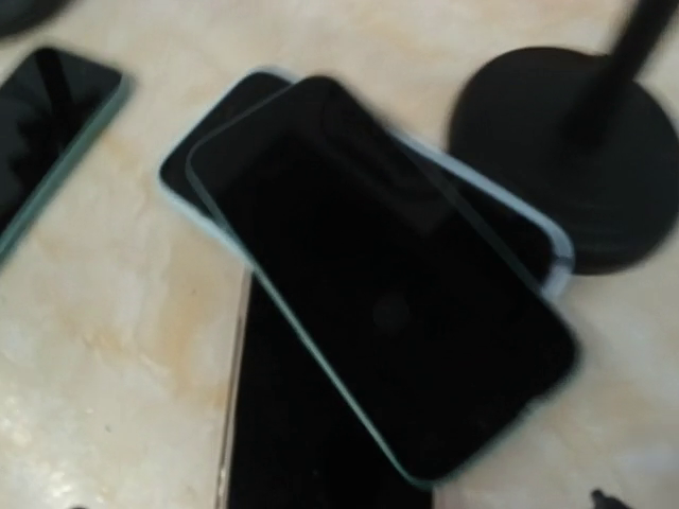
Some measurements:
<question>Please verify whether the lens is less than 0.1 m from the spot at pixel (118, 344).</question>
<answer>Nope</answer>
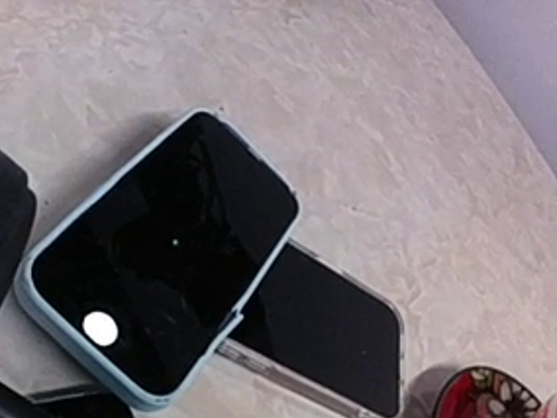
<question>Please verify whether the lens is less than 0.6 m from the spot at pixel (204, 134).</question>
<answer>Yep</answer>
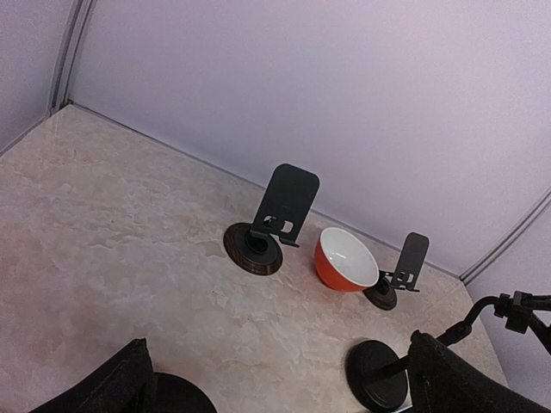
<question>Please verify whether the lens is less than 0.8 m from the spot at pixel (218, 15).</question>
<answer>Yep</answer>
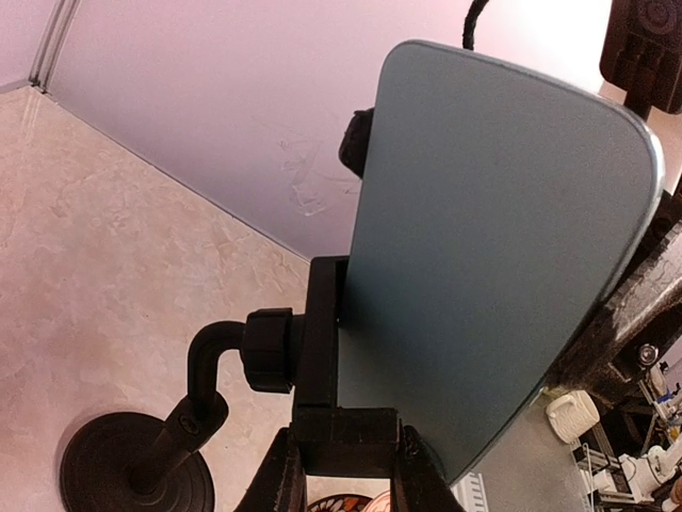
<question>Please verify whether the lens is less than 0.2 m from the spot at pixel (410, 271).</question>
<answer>Yep</answer>
